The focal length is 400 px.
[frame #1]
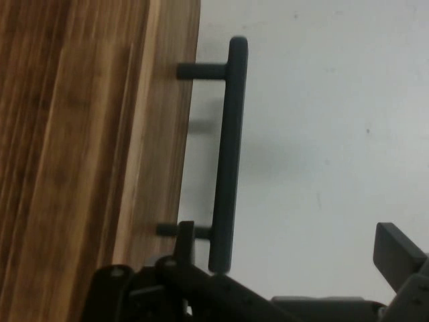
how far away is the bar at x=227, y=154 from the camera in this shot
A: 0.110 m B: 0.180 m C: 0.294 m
C
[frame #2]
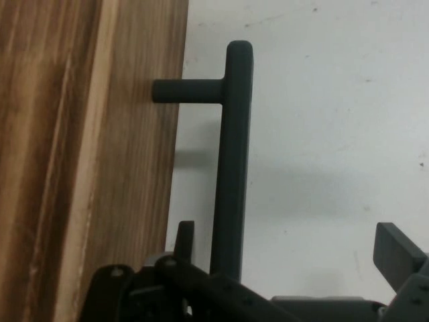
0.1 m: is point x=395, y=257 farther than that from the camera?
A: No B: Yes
B
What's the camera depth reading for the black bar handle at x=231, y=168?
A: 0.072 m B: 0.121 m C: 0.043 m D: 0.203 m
D
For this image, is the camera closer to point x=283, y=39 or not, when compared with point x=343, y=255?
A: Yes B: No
B
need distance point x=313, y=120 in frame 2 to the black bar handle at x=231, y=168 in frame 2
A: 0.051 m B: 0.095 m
B
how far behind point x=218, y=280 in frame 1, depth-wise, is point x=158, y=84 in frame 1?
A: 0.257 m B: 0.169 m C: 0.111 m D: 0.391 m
B
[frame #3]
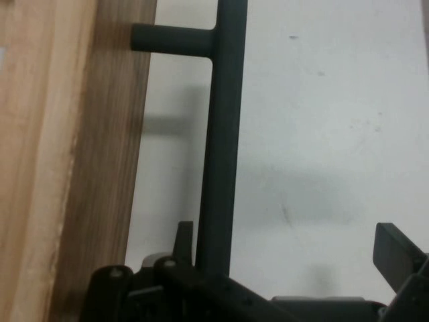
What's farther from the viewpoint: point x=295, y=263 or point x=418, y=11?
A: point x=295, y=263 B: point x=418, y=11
B
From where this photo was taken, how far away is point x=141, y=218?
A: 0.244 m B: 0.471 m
A
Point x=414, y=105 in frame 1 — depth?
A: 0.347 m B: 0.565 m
A
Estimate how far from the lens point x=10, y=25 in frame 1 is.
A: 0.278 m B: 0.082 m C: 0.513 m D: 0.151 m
A
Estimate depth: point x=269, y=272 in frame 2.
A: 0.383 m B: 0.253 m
B
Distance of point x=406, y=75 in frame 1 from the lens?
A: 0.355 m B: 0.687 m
A
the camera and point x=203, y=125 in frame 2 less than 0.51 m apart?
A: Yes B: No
A
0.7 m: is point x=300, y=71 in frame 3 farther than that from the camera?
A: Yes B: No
B
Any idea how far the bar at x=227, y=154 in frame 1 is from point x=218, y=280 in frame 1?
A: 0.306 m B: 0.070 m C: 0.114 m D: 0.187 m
D
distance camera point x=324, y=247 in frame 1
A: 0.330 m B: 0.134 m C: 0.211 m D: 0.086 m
A
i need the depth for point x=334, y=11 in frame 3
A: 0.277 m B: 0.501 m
A
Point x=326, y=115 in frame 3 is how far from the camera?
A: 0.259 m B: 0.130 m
A
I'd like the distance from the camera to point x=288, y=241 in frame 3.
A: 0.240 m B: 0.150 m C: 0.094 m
A
